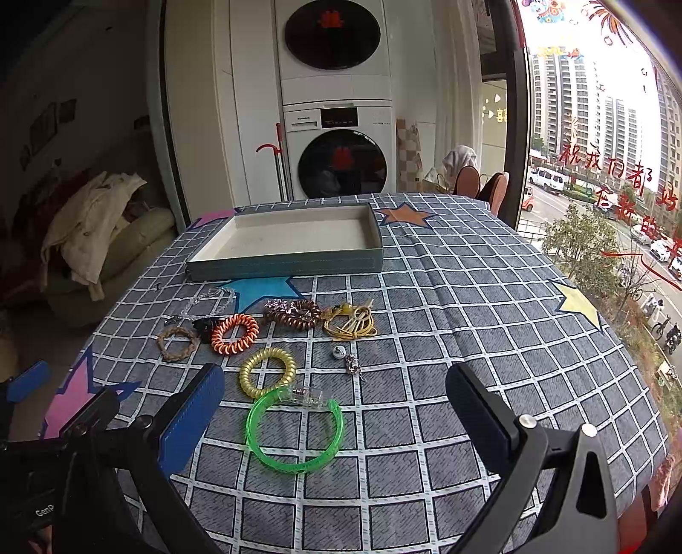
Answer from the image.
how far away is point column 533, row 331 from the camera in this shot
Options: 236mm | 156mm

236mm

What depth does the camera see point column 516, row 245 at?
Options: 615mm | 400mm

400mm

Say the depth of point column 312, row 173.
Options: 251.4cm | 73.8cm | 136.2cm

136.2cm

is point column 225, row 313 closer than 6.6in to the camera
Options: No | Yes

No

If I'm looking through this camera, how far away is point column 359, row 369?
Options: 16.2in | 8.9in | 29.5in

8.9in

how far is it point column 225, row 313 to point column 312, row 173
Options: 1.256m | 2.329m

1.256m

